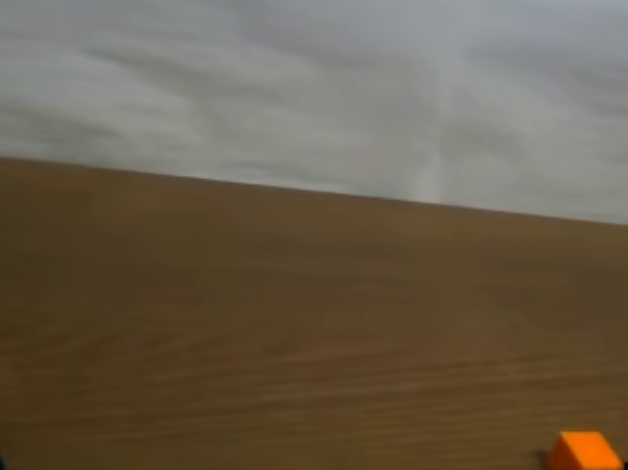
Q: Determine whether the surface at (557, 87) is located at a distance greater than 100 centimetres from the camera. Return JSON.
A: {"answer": false}
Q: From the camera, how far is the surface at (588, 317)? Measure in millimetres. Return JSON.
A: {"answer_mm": 529}
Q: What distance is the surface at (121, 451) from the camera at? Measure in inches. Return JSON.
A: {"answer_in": 12.4}
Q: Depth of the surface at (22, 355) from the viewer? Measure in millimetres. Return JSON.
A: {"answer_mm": 362}
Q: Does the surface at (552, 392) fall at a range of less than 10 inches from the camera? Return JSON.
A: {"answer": false}
